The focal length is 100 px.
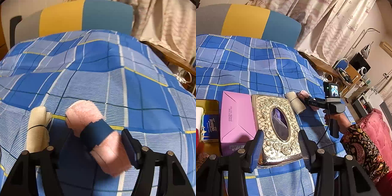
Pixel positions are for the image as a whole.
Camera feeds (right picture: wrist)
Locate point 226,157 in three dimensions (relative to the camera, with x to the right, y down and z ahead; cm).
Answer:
(-5.7, 5.1, 5.9)

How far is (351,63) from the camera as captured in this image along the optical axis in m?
2.075

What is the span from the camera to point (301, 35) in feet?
3.309

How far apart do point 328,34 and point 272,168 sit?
1534mm

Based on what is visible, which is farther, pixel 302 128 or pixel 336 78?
pixel 336 78

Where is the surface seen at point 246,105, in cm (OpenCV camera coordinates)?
(-8.7, 1.3, 16.8)

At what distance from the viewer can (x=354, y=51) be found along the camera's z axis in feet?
5.909

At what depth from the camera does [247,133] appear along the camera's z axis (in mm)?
135

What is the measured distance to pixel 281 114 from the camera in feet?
0.762

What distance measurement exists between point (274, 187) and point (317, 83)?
26.73 inches

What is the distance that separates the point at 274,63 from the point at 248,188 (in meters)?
0.637

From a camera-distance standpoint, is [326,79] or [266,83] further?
[326,79]

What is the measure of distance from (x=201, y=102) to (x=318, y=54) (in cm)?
145.8

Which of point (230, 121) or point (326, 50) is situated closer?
point (230, 121)

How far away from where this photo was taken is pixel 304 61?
827 mm

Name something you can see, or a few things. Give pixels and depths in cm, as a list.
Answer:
- ornate gold tissue box [276,127]: 20.0 cm

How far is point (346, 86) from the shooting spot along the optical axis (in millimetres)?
2057

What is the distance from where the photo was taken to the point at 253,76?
0.427 metres
